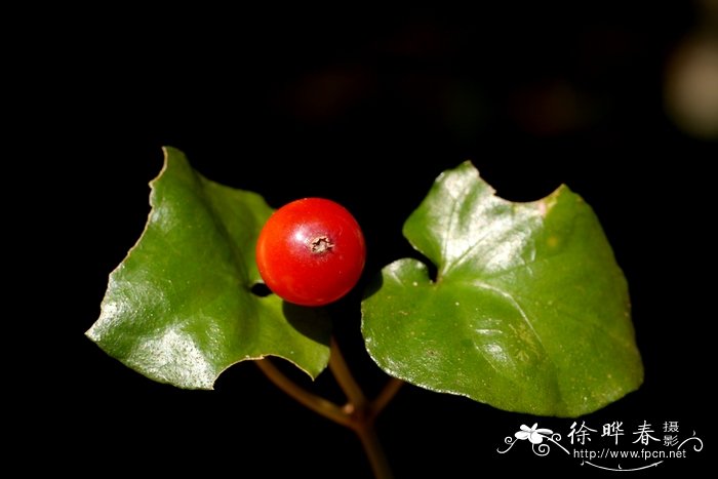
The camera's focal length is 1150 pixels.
Report the depth value at the round red fruit. Report lengths in m. Leave out the unit. 0.079
How much distance separates the camera from the plant stem at column 304, row 394? Report lengths in m. Leave out the unit. 0.091
I want to know how far the green leaf at column 506, row 304 is from the camera. Report lengths in m. Leave out the unit. 0.085
Check whether the distance from the camera to the surface at column 349, row 335 is below 0.081 m. (yes/no) No.
How far away does the surface at column 432, row 342 sit from the point where this was shot? Report lengths in m. Leave out the unit. 0.082
how far is the round red fruit at column 311, row 251 from the plant stem at column 304, row 394 in real life
Report lengths in m. Leave out the unit. 0.017
Please tell me the depth of the surface at column 564, row 297 as seen from the camera. Report lengths in m. Leave out the unit. 0.086
In the actual world, the surface at column 432, row 342 is how far from the green leaf at column 506, row 304? Report lengths in m. Leave out the unit. 0.007
